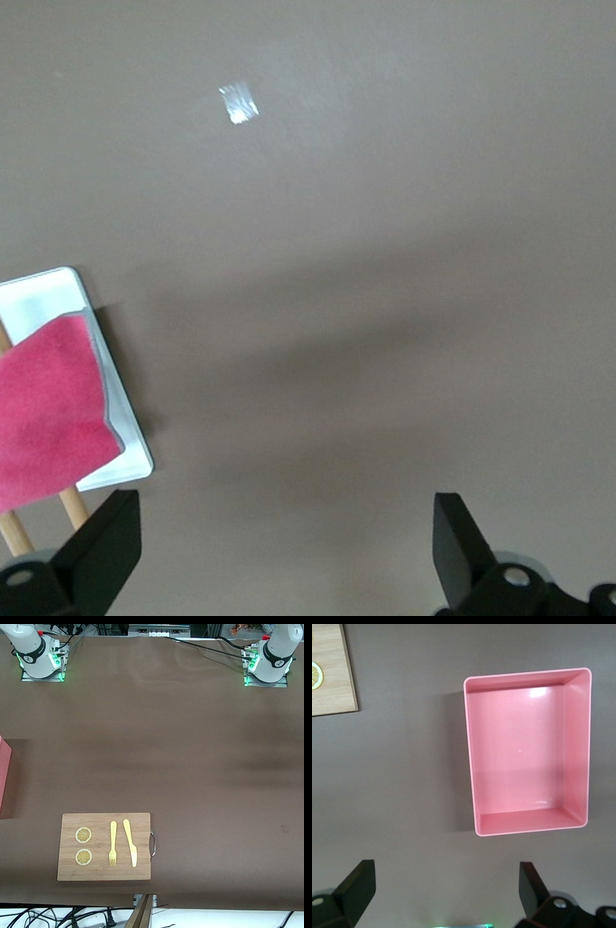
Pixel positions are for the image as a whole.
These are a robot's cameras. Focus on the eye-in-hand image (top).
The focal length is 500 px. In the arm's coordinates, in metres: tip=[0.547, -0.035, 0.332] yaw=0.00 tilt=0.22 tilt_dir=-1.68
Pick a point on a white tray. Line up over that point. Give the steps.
White tray: pixel (35, 294)
Where the gripper would land: (318, 272)
Error right in the picture ≈ -0.284 m
Error up in the picture ≈ -0.017 m
Picture right, in the arm's axes = (cos(yaw), sin(yaw)) = (cos(0.00), sin(0.00)) = (1.000, 0.000)
Picture up, in the arm's axes = (-sin(yaw), cos(yaw)) = (0.000, 1.000)
Move = error right × picture right + error up × picture up = -0.284 × (1.000, 0.000) + (-0.017) × (0.000, 1.000) = (-0.284, -0.017) m
Target = tip + move = (0.547, -0.035) + (-0.284, -0.017) = (0.263, -0.052) m
Distance to move = √((-0.284)² + (-0.017)²) = 0.285 m
Lined up before moving (within 0.02 m)? 0.285 ≥ 0.02, so no
